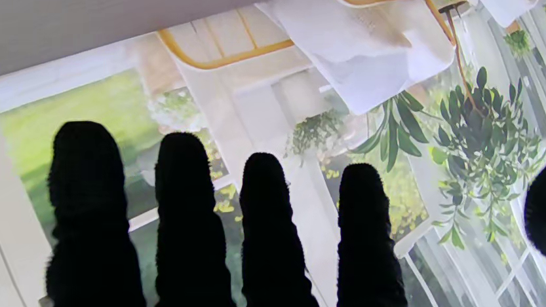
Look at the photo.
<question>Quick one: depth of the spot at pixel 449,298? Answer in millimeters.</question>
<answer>603</answer>
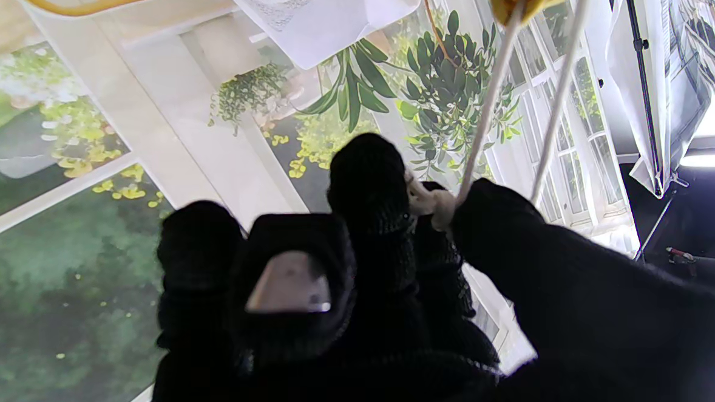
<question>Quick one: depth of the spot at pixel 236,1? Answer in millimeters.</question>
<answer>401</answer>
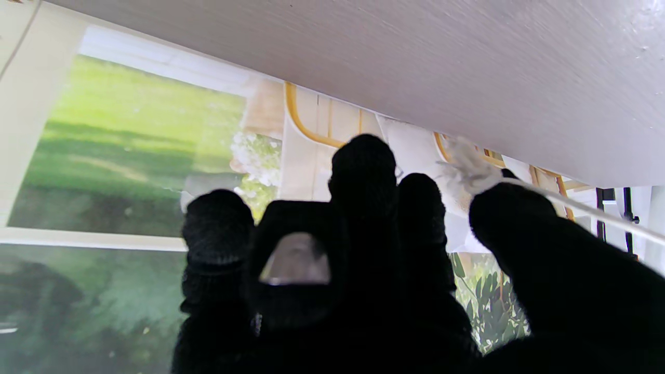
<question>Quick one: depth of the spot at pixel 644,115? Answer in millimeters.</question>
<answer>349</answer>
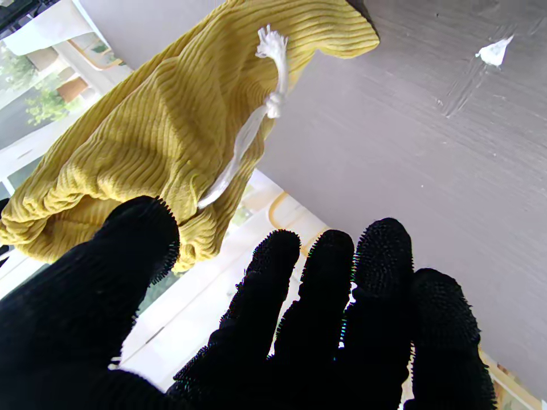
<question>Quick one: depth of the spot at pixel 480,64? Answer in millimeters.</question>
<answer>180</answer>
